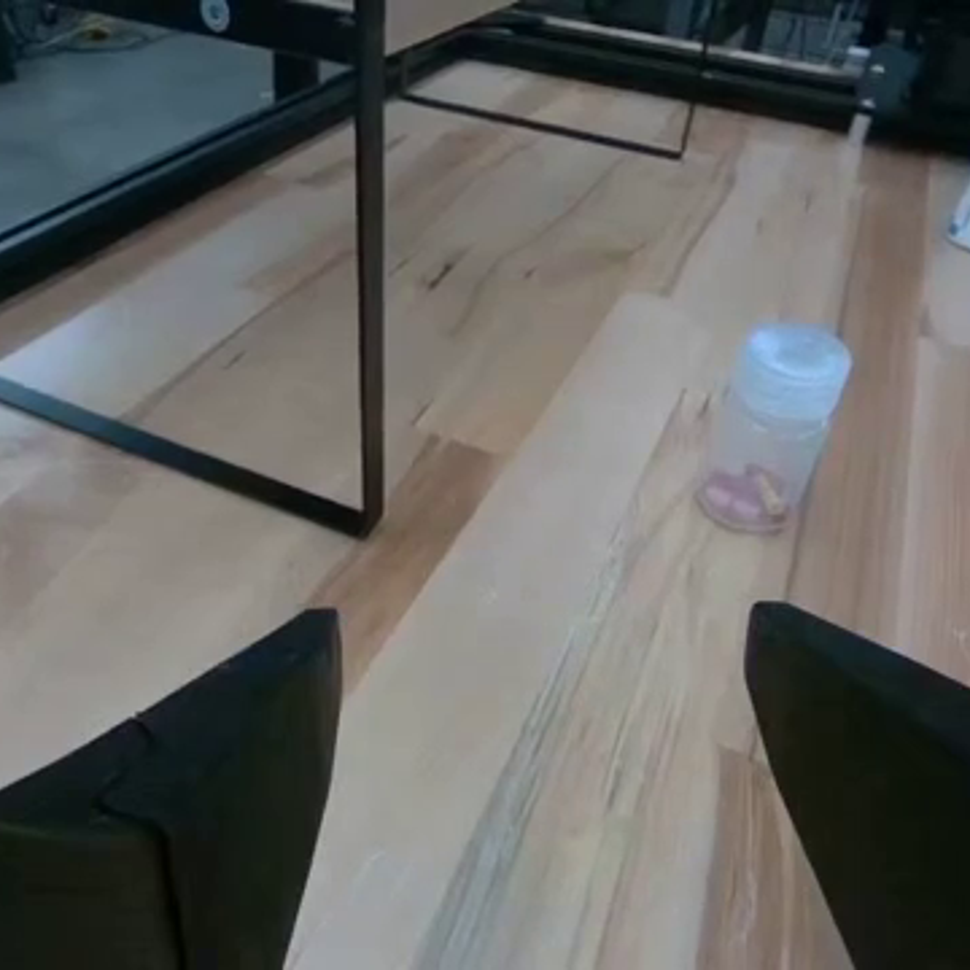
Before I do anything, I need to know how wide the small translucent bottle at (793, 359) is. Reply in plain English. The small translucent bottle at (793, 359) is approximately 3.3cm in width.
From where this photo was taken, how far away is the small translucent bottle at (793, 359)? Reply in plain English. Seen from the camera, the small translucent bottle at (793, 359) lies at a depth of 25.9cm.
How far does the small translucent bottle at (793, 359) extend at its longest? Reply in plain English. The length of the small translucent bottle at (793, 359) is about 6.8cm.
